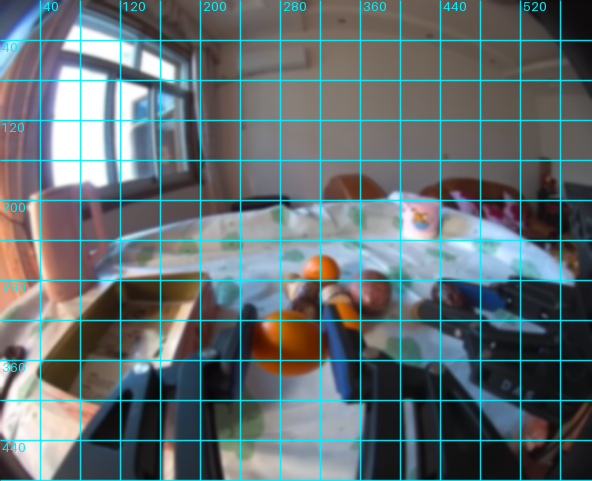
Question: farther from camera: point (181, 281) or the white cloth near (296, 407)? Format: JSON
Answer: {"answer": "point (181, 281)"}

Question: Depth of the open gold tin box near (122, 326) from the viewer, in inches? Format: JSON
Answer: {"answer_in": 8.6}

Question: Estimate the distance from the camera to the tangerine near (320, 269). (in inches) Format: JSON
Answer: {"answer_in": 10.7}

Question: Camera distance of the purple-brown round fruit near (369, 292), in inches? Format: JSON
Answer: {"answer_in": 8.4}

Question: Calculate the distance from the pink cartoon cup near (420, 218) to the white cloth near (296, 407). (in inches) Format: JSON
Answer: {"answer_in": 16.7}

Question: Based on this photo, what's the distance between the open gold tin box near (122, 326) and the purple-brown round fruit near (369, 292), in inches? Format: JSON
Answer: {"answer_in": 11.6}

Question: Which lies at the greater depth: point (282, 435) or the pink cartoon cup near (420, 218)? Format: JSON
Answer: {"answer": "pink cartoon cup near (420, 218)"}

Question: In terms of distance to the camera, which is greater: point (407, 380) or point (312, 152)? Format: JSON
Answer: {"answer": "point (312, 152)"}

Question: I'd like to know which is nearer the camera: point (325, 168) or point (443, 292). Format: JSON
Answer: {"answer": "point (443, 292)"}

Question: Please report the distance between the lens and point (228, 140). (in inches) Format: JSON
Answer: {"answer_in": 92.4}

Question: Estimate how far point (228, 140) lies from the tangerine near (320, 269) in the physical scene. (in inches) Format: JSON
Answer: {"answer_in": 101.5}

